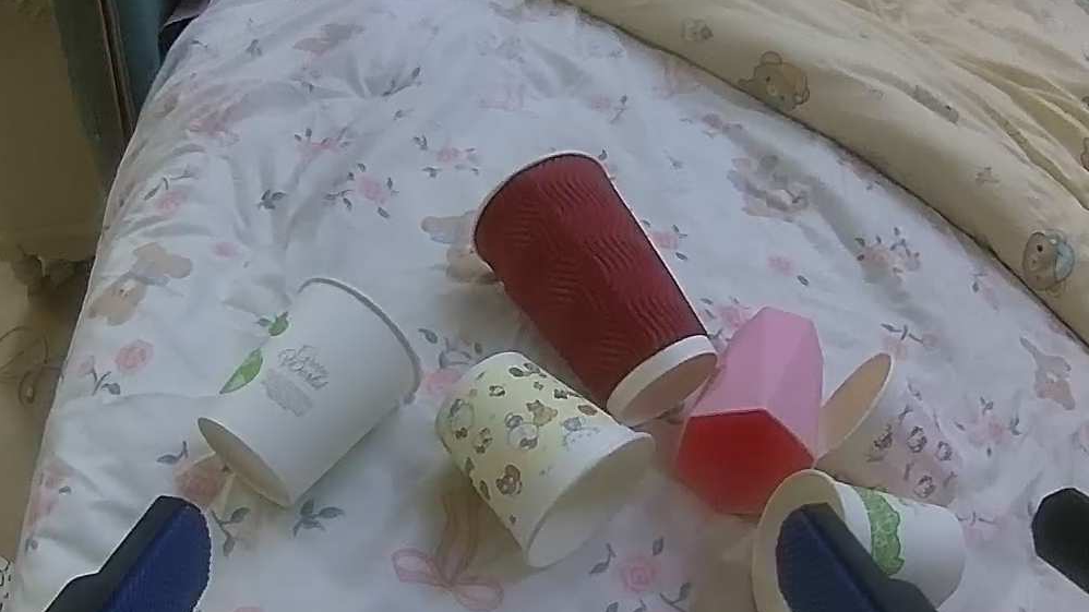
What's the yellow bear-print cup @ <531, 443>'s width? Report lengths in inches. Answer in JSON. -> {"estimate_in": 2.2}
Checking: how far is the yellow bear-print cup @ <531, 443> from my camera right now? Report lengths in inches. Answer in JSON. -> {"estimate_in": 9.7}
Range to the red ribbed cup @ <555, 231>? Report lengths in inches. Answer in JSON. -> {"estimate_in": 12.7}
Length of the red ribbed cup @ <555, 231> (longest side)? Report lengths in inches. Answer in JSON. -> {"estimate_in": 5.4}
